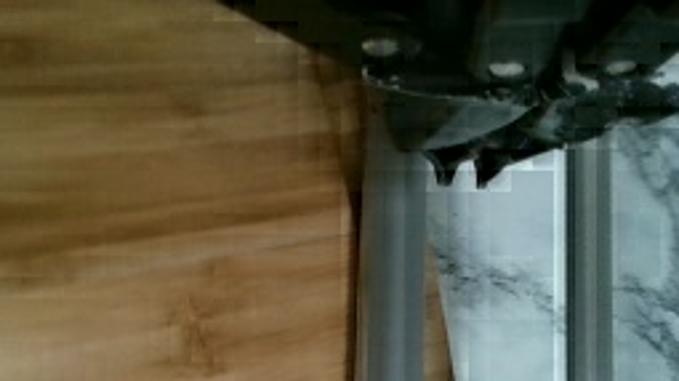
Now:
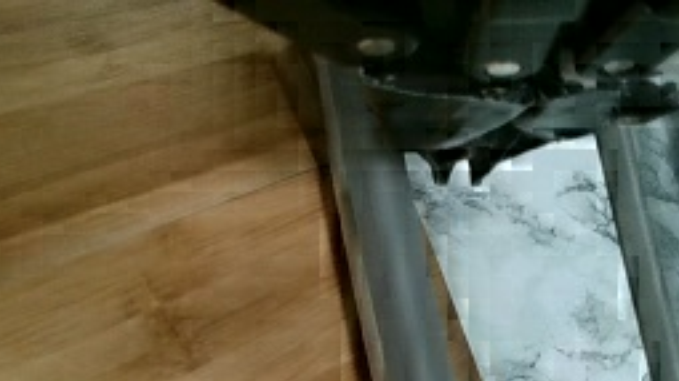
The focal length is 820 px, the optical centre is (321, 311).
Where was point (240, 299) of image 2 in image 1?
[263, 329]
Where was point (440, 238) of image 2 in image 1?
[462, 309]
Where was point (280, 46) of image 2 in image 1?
[344, 130]
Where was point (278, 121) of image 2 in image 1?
[331, 190]
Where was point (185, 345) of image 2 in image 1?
[208, 355]
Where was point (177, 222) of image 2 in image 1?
[225, 258]
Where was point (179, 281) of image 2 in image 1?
[215, 304]
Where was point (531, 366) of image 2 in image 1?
out of view
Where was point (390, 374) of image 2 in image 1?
out of view
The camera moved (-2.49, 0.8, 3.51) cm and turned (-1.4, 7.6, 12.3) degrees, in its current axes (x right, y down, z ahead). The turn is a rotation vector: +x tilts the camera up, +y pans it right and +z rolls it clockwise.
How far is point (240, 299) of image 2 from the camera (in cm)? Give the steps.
Same point in image 1: (263, 329)
Lens distortion: small
With the camera's turn undone = (263, 329) rotated by (1.4, -7.6, -12.3) degrees = (156, 333)
Disparity in x = 156 - 240 = -84 px
Pixels from centre = 156 - 321 = -165 px
Depth = (focal length · move right - pixels from centre · move ahead) / disparity = (820 · (-2.49) - (-165) · 3.51) / (-84) = (-2041.8 - (-579.15)) / (-84) = -1462.65 / (-84) = 17.4 cm
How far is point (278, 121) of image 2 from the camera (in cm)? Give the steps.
Same point in image 1: (331, 190)
Lens distortion: small
With the camera's turn undone = (331, 190) rotated by (1.4, -7.6, -12.3) degrees = (194, 181)
Disparity in x = 194 - 278 = -84 px
Pixels from centre = 194 - 321 = -127 px
Depth = (focal length · move right - pixels from centre · move ahead) / disparity = (820 · (-2.49) - (-127) · 3.51) / (-84) = (-2041.8 - (-445.77)) / (-84) = -1596.03 / (-84) = 19.0 cm
